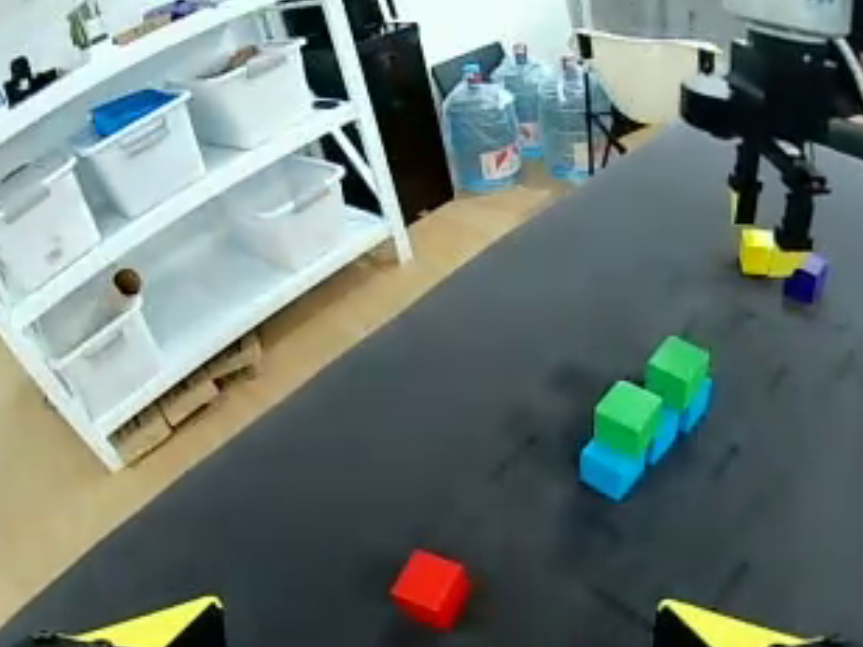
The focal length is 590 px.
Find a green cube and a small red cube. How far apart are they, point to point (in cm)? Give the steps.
Green cube: at (629, 410), depth ≈ 32.4 cm
Small red cube: at (430, 589), depth ≈ 30.4 cm
Gap across the image ≈ 14.8 cm
Depth gap = 32.4 − 30.4 = 2.0 cm
Distance = √(gap across the image² + depth gap²) = √(14.8² + 2.0²) = 14.9 cm
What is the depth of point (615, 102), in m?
1.592
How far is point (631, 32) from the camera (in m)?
2.485
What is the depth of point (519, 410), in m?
0.418
